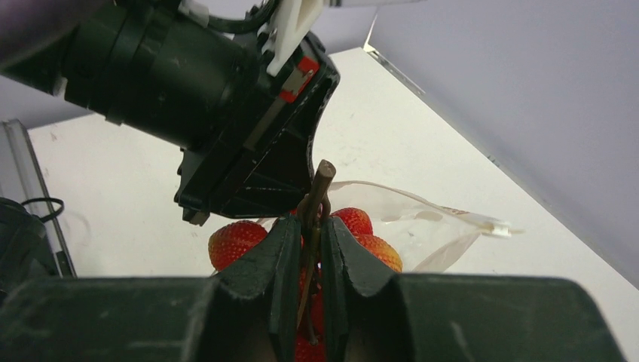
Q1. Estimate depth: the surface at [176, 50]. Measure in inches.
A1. 5.0

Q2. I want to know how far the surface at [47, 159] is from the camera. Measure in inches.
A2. 18.6

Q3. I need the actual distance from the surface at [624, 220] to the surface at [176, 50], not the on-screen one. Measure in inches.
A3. 28.6

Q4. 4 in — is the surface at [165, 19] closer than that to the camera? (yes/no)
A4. no

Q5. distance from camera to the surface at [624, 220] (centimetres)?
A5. 55.1

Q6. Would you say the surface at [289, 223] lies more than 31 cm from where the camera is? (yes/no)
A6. no

